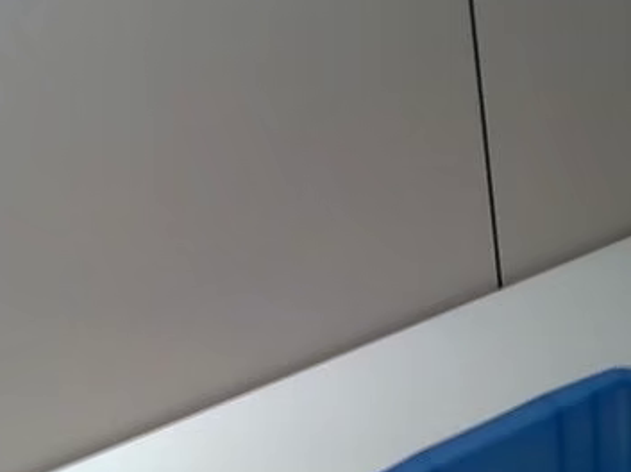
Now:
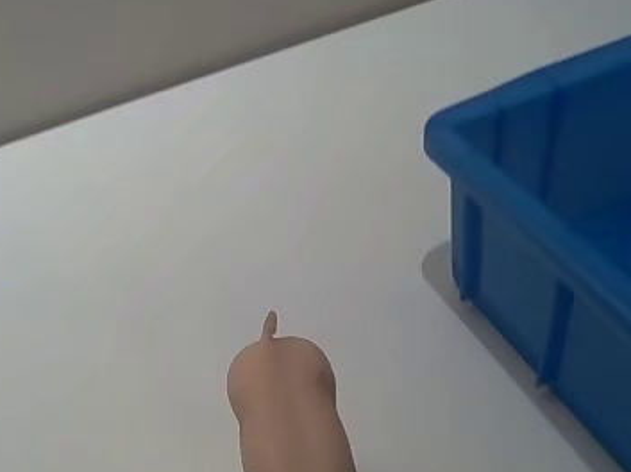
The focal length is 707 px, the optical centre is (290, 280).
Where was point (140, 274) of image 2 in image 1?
out of view
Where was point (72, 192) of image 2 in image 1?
out of view
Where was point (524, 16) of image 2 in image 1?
[461, 351]
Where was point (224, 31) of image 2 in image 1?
[226, 371]
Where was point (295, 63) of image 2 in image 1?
[280, 397]
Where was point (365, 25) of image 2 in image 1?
[337, 360]
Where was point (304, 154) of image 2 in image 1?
out of view
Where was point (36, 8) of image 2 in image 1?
[83, 370]
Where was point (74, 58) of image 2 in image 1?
[109, 401]
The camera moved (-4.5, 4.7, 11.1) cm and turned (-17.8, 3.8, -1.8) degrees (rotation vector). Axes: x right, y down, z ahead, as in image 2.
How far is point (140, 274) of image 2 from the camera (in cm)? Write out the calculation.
Same point in image 1: out of view, so can't triangulate
Estimated depth ≈ 29.4 cm
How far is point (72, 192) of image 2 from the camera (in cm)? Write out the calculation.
Same point in image 1: out of view, so can't triangulate
Estimated depth ≈ 33.8 cm
